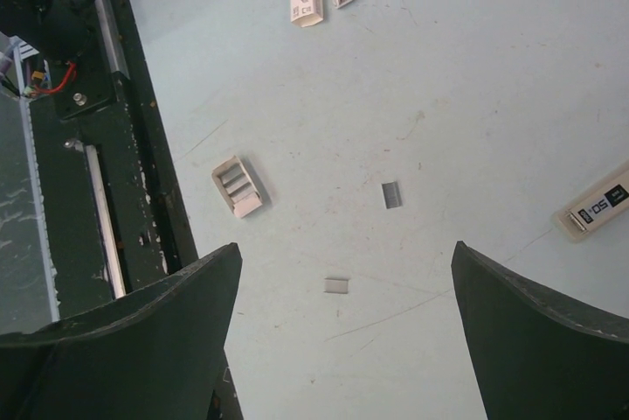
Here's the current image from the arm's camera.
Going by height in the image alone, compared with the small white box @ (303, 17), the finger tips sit lower.
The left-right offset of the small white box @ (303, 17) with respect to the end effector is 0.049 m to the left.
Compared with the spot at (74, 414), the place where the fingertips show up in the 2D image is higher.
